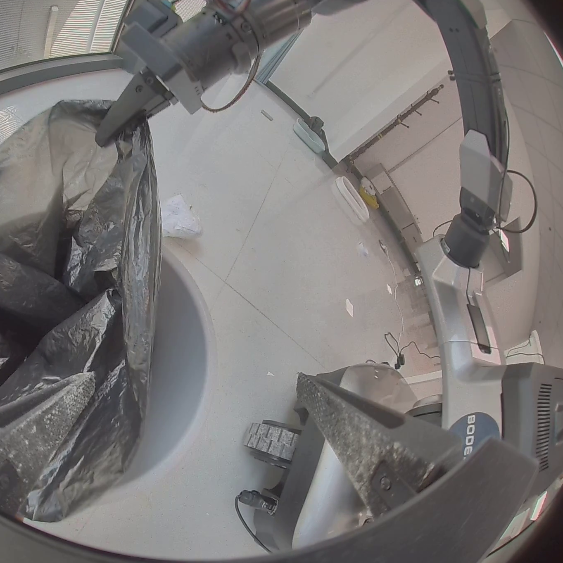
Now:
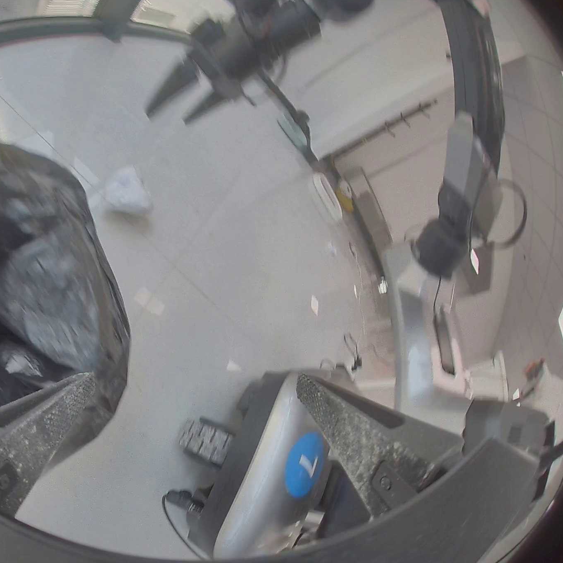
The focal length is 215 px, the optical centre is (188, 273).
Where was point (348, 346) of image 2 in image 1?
[390, 344]
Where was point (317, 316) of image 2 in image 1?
[354, 318]
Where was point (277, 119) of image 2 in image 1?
[293, 129]
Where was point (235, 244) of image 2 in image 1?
[275, 256]
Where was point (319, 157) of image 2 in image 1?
[338, 159]
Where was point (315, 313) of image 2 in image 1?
[351, 315]
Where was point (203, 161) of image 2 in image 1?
[235, 181]
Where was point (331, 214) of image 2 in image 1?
[358, 215]
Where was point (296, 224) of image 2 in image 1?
[327, 229]
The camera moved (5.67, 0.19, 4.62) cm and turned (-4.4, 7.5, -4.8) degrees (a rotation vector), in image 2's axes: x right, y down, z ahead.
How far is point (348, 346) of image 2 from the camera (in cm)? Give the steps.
In image 1: (390, 344)
Lens distortion: too large to triangulate
Estimated depth ≈ 109.6 cm
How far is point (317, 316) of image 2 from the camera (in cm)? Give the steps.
In image 1: (354, 318)
Lens distortion: too large to triangulate
Estimated depth ≈ 90.2 cm
